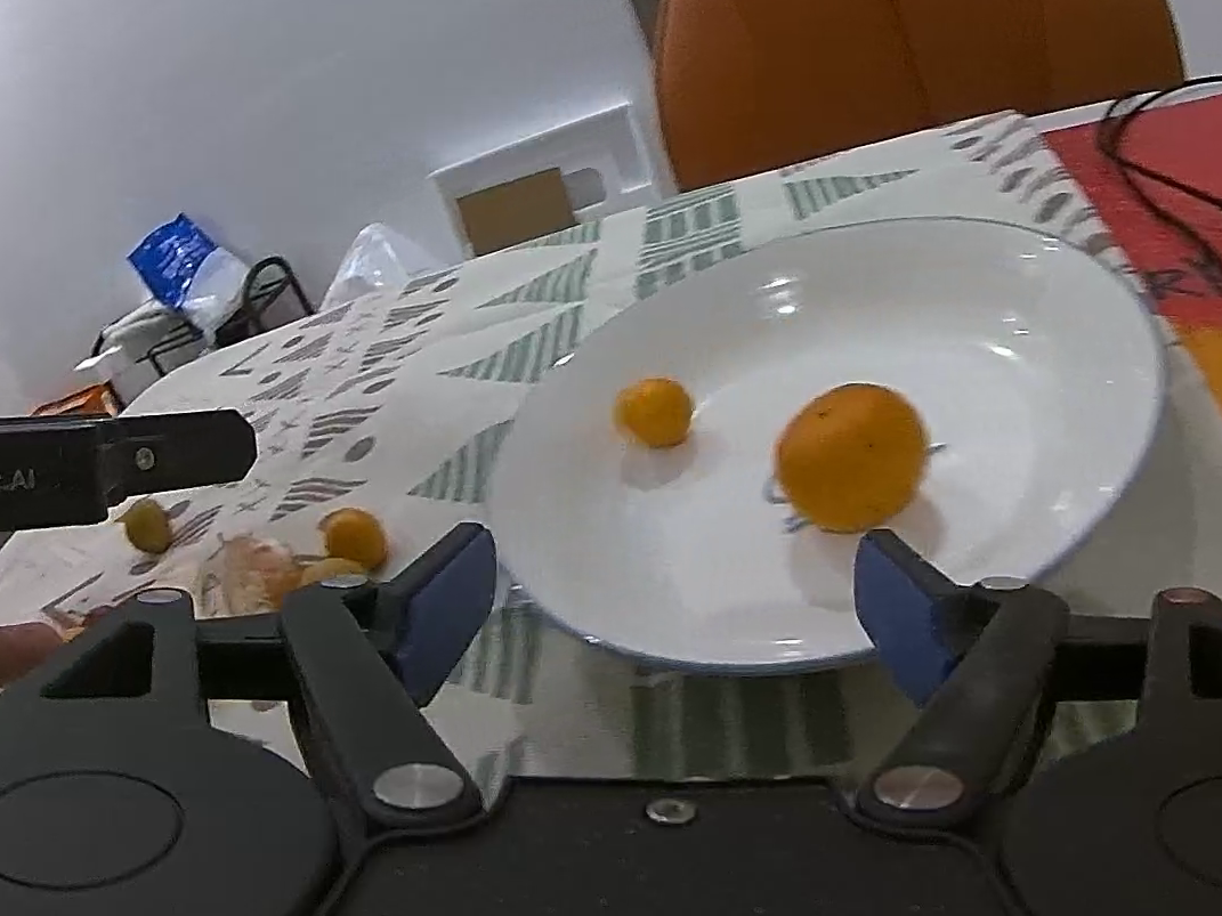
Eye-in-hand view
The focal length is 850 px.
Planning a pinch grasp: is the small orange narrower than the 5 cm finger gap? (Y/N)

Y

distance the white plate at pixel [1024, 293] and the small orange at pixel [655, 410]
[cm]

Roughly 13 cm

